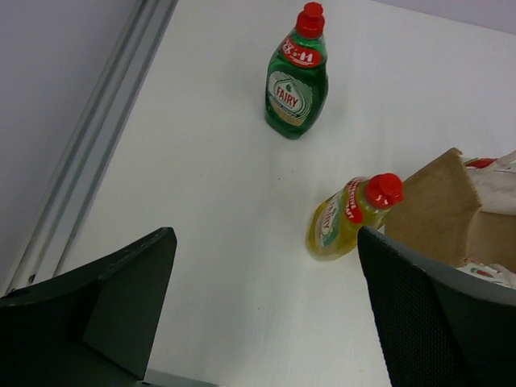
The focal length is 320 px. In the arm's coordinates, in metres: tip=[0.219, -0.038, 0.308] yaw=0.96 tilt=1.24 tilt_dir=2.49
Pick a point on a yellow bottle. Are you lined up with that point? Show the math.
Yellow bottle: pixel (363, 203)
Spot straight below the gripper: (240, 286)
Offset right in the image: about 0.104 m
Offset up in the image: about 0.061 m
Image right, in the arm's axes = (cos(yaw), sin(yaw)) = (cos(0.96), sin(0.96)) = (0.574, 0.819)
Image up, in the arm's axes = (-sin(yaw), cos(yaw)) = (-0.819, 0.574)
Move = offset right * image right + offset up * image up = 0.104 * (0.574, 0.819) + 0.061 * (-0.819, 0.574) = (0.010, 0.120) m
New position = tip + move = (0.219, -0.038) + (0.010, 0.120) = (0.229, 0.082) m
Distance to move = sqrt(0.010^2 + 0.120^2) = 0.120 m
Lined up (within 0.02 m)? 0.120 >= 0.02, so no
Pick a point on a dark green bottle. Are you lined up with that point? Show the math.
Dark green bottle: pixel (296, 88)
Spot straight below the gripper: (240, 286)
Offset right in the image: about 0.060 m
Offset up in the image: about 0.234 m
Image right, in the arm's axes = (cos(yaw), sin(yaw)) = (cos(0.96), sin(0.96)) = (0.574, 0.819)
Image up, in the arm's axes = (-sin(yaw), cos(yaw)) = (-0.819, 0.574)
Move = offset right * image right + offset up * image up = 0.060 * (0.574, 0.819) + 0.234 * (-0.819, 0.574) = (-0.157, 0.183) m
New position = tip + move = (0.219, -0.038) + (-0.157, 0.183) = (0.062, 0.145) m
Distance to move = sqrt((-0.157)^2 + 0.183^2) = 0.241 m
Lined up (within 0.02 m)? 0.241 >= 0.02, so no
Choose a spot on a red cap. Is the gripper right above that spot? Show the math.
Red cap: pixel (310, 19)
Spot straight below the gripper: (240, 286)
Offset right in the image: about 0.057 m
Offset up in the image: about 0.248 m
Image right, in the arm's axes = (cos(yaw), sin(yaw)) = (cos(0.96), sin(0.96)) = (0.574, 0.819)
Image up, in the arm's axes = (-sin(yaw), cos(yaw)) = (-0.819, 0.574)
Move = offset right * image right + offset up * image up = 0.057 * (0.574, 0.819) + 0.248 * (-0.819, 0.574) = (-0.170, 0.189) m
New position = tip + move = (0.219, -0.038) + (-0.170, 0.189) = (0.049, 0.151) m
Distance to move = sqrt((-0.170)^2 + 0.189^2) = 0.254 m
Lined up (within 0.02 m)? 0.254 >= 0.02, so no
